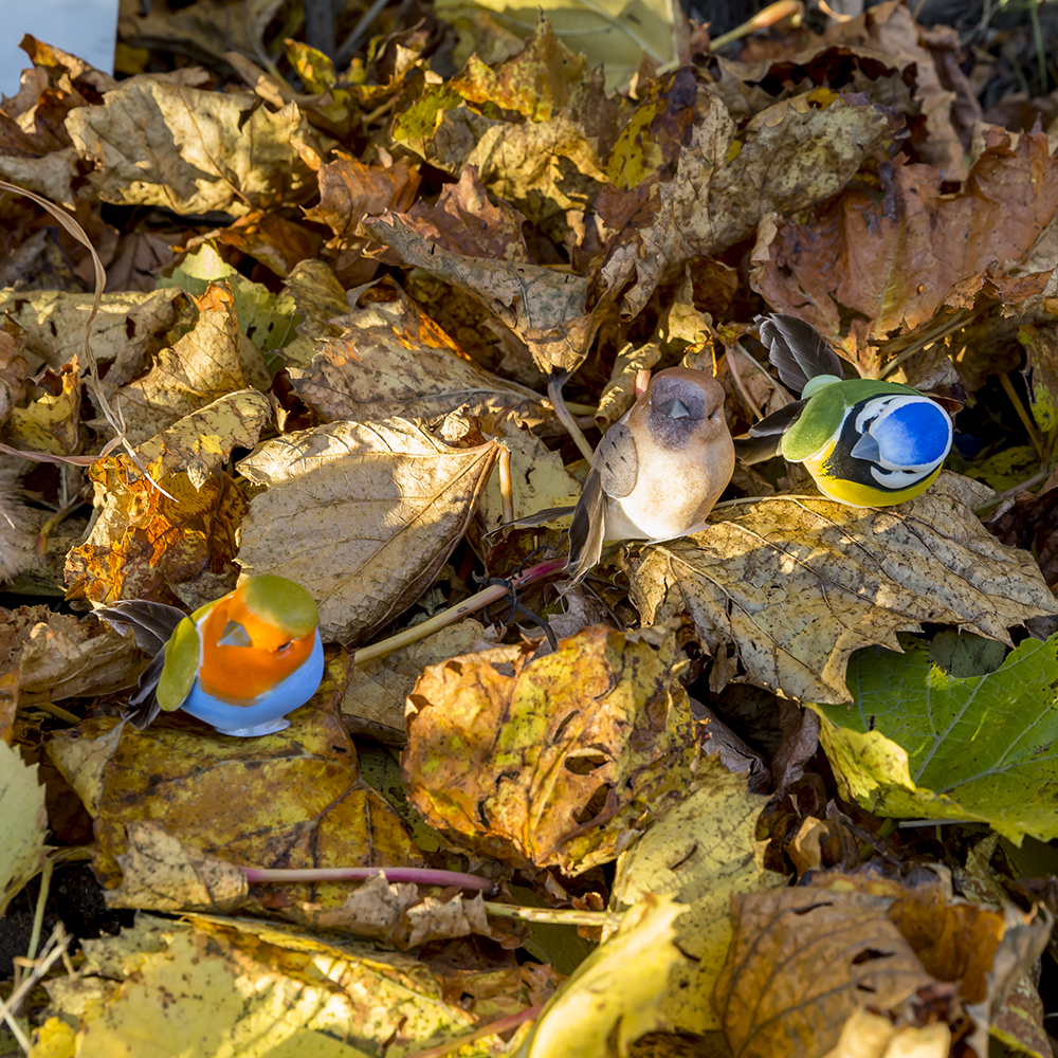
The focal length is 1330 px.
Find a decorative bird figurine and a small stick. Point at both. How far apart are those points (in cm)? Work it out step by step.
Decorative bird figurine: at (226, 656), depth ≈ 32.5 cm
Small stick: at (366, 875), depth ≈ 32.4 cm
Difference across the image ≈ 6.3 cm
Depth difference = 32.5 - 32.4 = 0.1 cm
Straight-line distance = √(difference across the image² + depth difference²) = √(6.3² + 0.1²) = 6.3 cm
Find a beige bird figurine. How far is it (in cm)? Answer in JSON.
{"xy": [656, 469], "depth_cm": 35.4}
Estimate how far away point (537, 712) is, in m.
0.335
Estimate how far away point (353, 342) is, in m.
0.396
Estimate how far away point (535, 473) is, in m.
0.393
